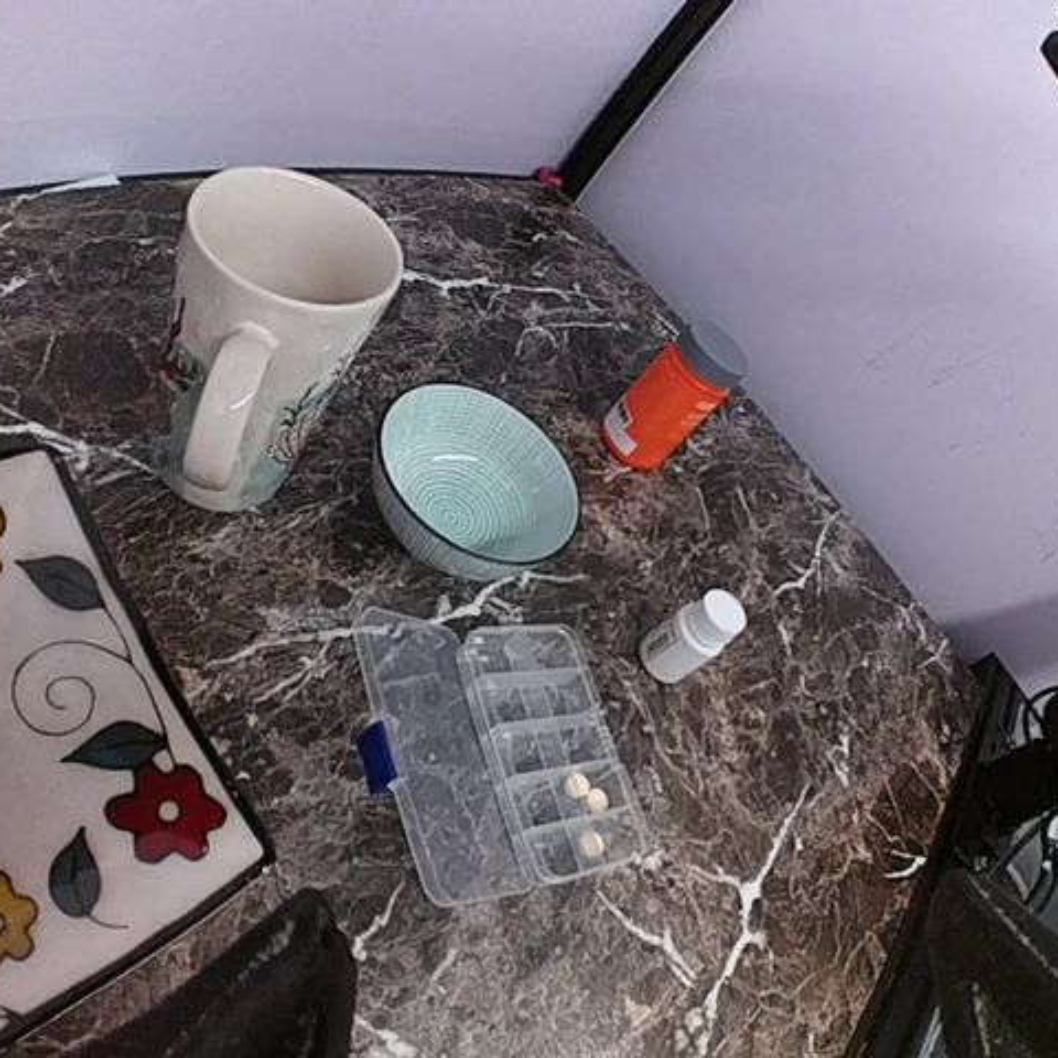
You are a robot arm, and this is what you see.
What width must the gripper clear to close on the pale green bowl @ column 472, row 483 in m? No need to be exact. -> Measured across, the pale green bowl @ column 472, row 483 comes to 0.11 m.
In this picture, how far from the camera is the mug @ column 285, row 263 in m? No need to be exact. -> By my estimate, the mug @ column 285, row 263 is 0.30 m from the camera.
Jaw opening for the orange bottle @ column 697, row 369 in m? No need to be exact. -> The orange bottle @ column 697, row 369 is roughly 0.05 m across.
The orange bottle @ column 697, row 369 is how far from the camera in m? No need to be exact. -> The camera is separated from the orange bottle @ column 697, row 369 by 0.48 m.
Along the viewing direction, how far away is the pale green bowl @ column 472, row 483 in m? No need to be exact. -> The pale green bowl @ column 472, row 483 has a depth from the camera of 0.41 m.
